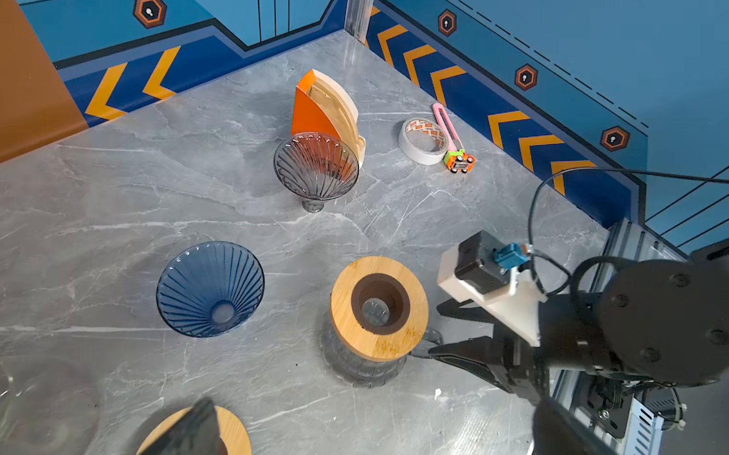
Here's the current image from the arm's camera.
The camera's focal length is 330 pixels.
From the lens, the orange holder at pixel (310, 112) is about 462 mm away.
The distance between the lens and the spot at pixel (86, 256) is 392 mm.
Of the pair the spot at pixel (227, 394) and the spot at pixel (125, 80), the one farther out is the spot at pixel (125, 80).
Between the spot at pixel (667, 220) and the spot at pixel (454, 254), the nearer to the camera turns out to be the spot at pixel (454, 254).
The spot at pixel (86, 256) lies at a distance from the orange holder at pixel (310, 112) of about 316 mm.
